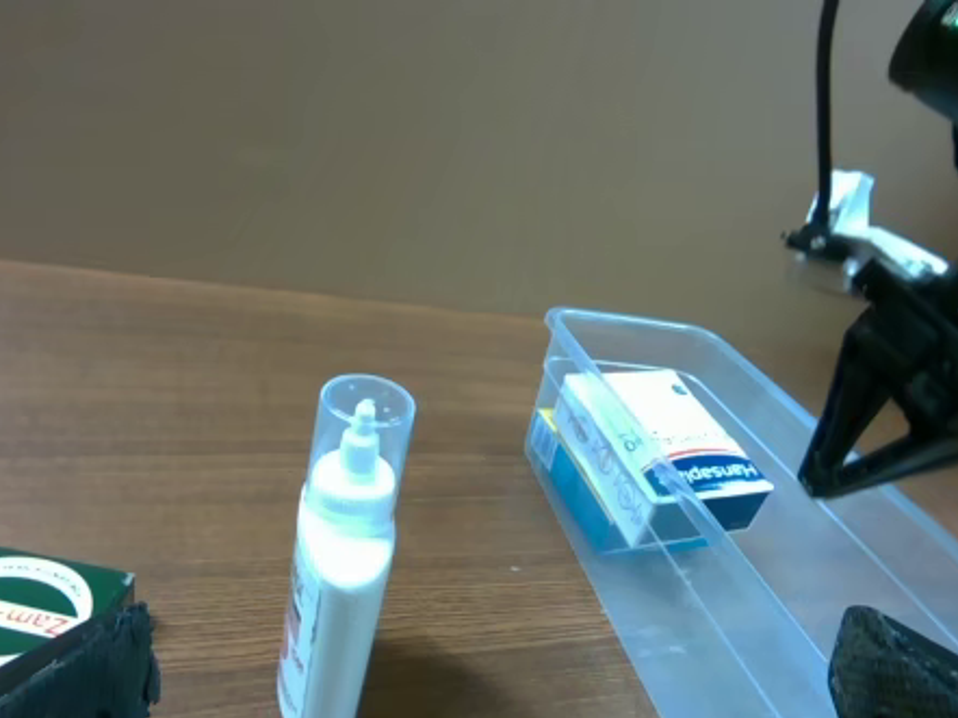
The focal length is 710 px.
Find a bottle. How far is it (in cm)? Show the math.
Pixel: (345, 534)
Edge pixels: (296, 557), (388, 570)
Span in the image = sqrt((388 - 296)^2 + (570 - 557)^2) = 93 px
Real span ≈ 2.9 cm
Distance from the camera = focal length * real span / span in the image = 710 * 2.9 / 93 = 22.1 cm
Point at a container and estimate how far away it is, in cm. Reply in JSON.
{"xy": [725, 608], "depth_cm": 27.1}
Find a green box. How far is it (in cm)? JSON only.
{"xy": [3, 597], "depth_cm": 25.3}
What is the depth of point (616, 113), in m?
0.598
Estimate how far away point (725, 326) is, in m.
0.768
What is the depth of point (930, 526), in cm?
33.1
